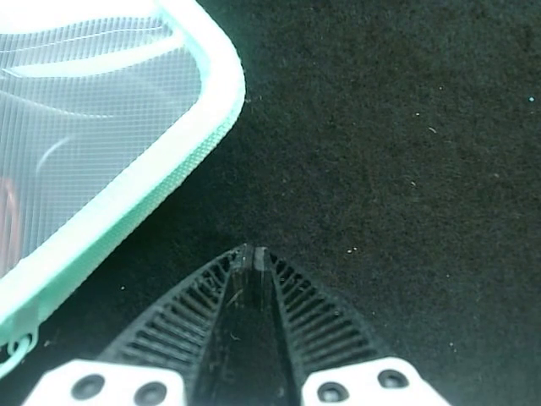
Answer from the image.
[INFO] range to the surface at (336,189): 17.0 centimetres.
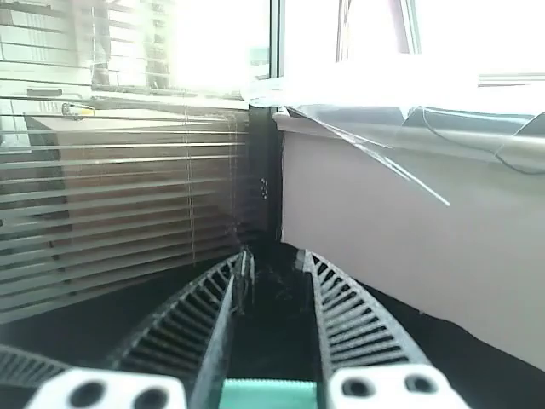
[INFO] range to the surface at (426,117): 46.6 centimetres.
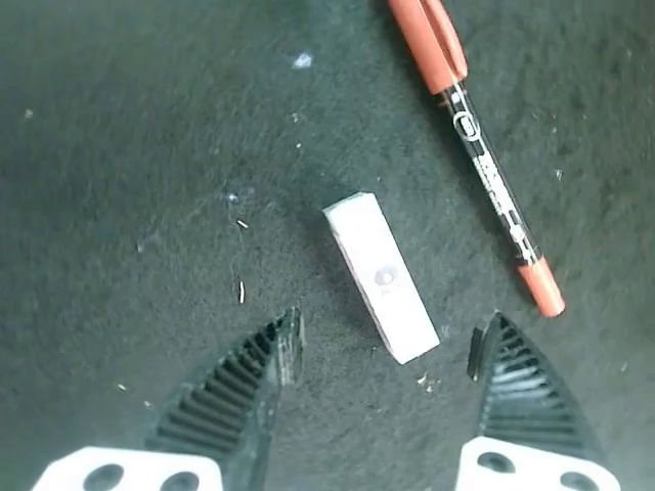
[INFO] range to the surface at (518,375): 10.3 centimetres.
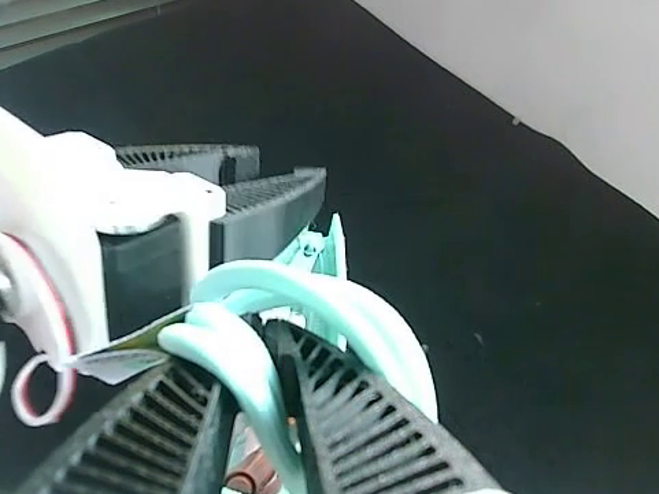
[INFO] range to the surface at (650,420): 43.5 centimetres.
